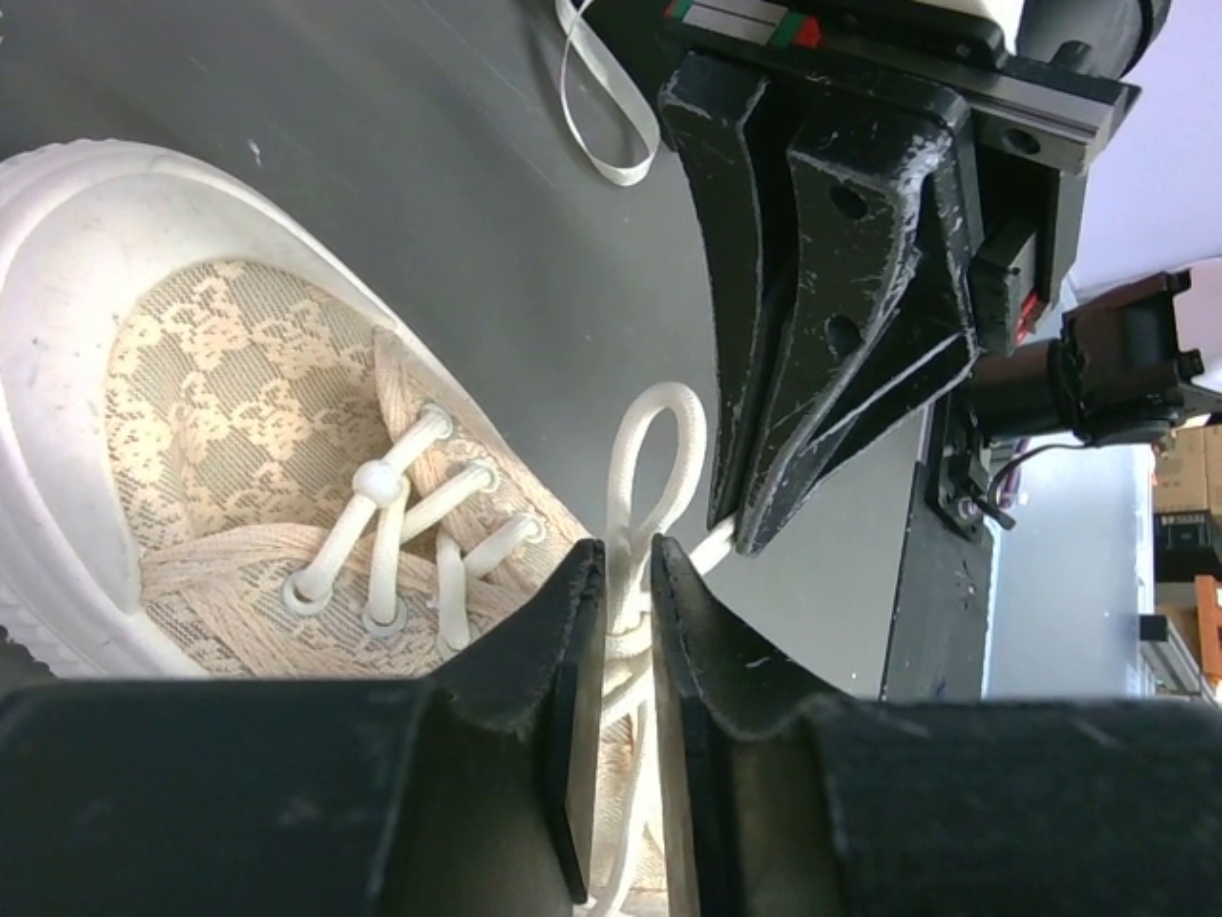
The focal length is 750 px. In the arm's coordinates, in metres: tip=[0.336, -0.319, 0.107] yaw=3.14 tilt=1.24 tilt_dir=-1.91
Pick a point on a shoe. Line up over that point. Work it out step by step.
Shoe: at (252, 486)
Where the gripper would land: (536, 566)
Gap right in the picture ≈ -0.056 m
Gap up in the picture ≈ 0.015 m
Picture right, in the arm's axes = (cos(yaw), sin(yaw)) = (cos(3.14), sin(3.14)) = (-1.000, 0.002)
Picture up, in the arm's axes = (-sin(yaw), cos(yaw)) = (-0.002, -1.000)
Move = gap right · picture right + gap up · picture up = -0.056 · (-1.000, 0.002) + 0.015 · (-0.002, -1.000) = (0.056, -0.015) m
Goal = tip + move = (0.336, -0.319) + (0.056, -0.015) = (0.392, -0.334) m
Length of the move = √(0.056² + (-0.015)²) = 0.058 m
Lined up before moving (within 0.02 m)? 0.058 ≥ 0.02, so no
